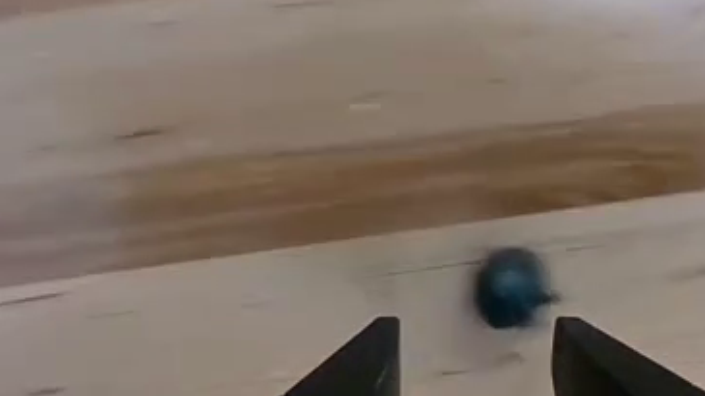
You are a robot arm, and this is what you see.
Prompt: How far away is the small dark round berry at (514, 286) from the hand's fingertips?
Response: 1.4 centimeters

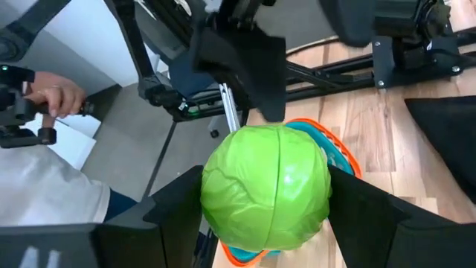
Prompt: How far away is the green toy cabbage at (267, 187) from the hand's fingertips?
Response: 2.7 centimeters

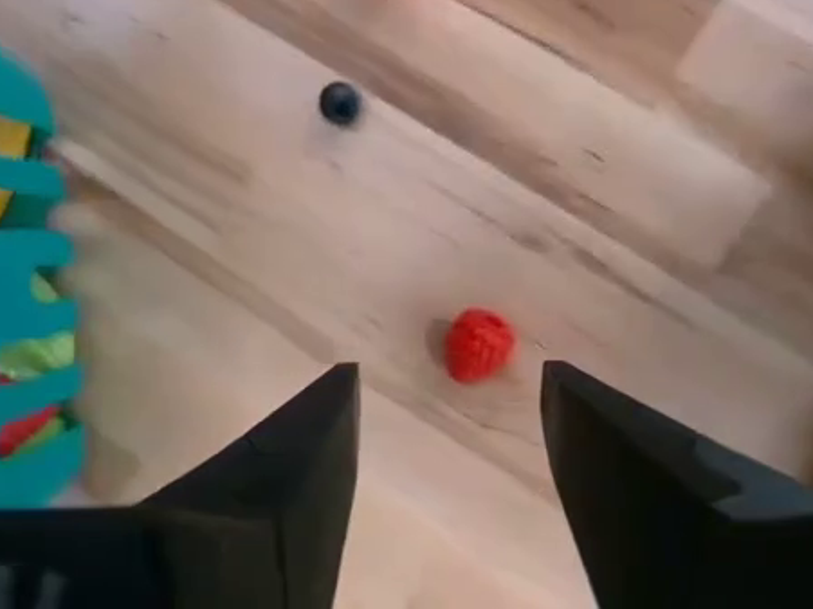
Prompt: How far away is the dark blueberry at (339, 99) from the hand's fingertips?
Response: 14.1 centimeters

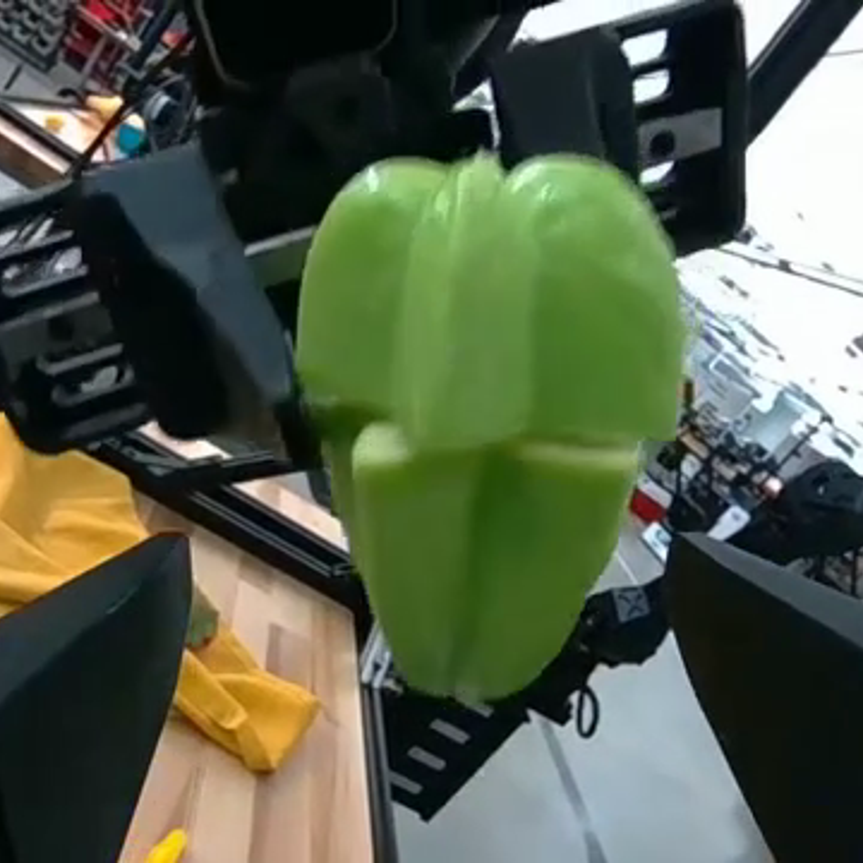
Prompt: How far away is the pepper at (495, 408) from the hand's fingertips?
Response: 3.2 centimeters

